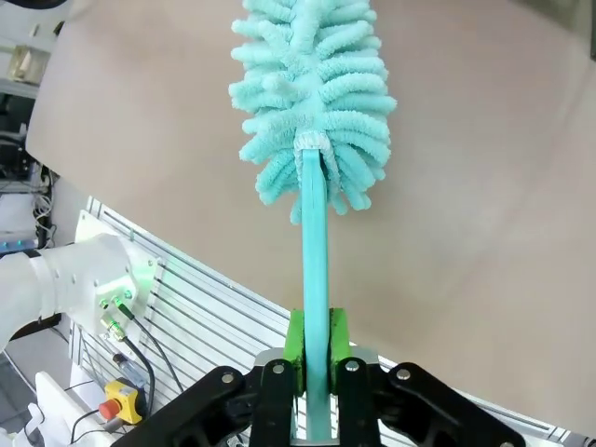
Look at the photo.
What's the distance from my viewpoint to the point at (444, 185) in centimeters?
Answer:
Approx. 29 centimetres.
What's the distance from my viewpoint to the point at (316, 343) in centimeters?
Answer:
Approx. 12 centimetres.
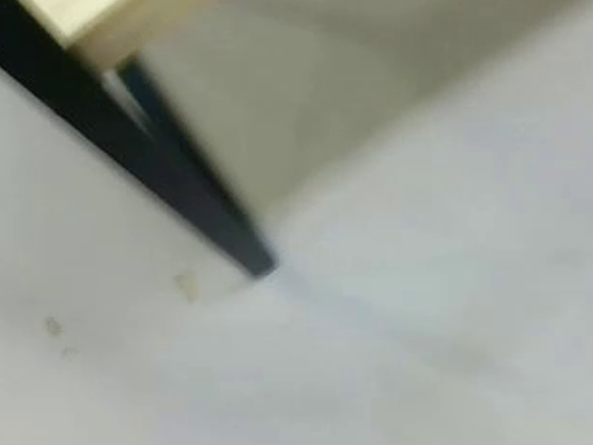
What's the distance from my viewpoint to the point at (525, 151) in centimeters?
Answer:
Approx. 26 centimetres.
What's the distance from my viewpoint to the point at (291, 144) in centimeters?
Answer:
Approx. 28 centimetres.
